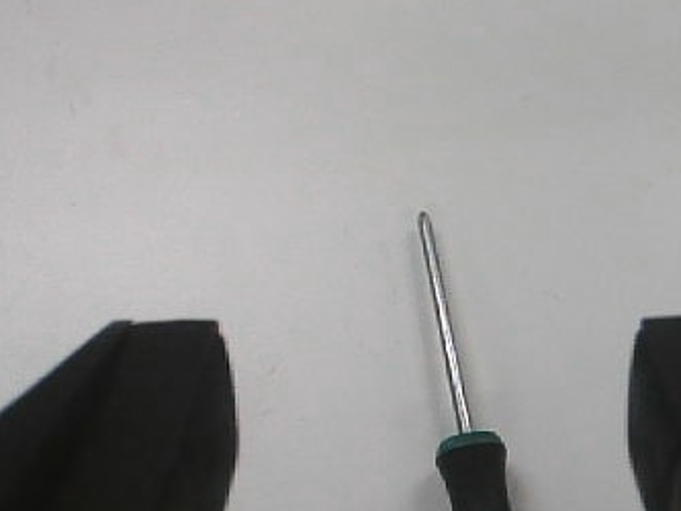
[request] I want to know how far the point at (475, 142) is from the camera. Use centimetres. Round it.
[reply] around 46 cm
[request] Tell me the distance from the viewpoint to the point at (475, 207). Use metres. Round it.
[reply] around 0.44 m
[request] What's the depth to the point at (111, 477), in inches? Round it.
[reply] around 4 in
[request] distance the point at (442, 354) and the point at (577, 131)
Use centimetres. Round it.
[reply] around 13 cm
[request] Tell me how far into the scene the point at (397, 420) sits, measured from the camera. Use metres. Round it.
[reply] around 0.40 m
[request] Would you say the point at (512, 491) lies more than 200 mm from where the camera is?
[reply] yes
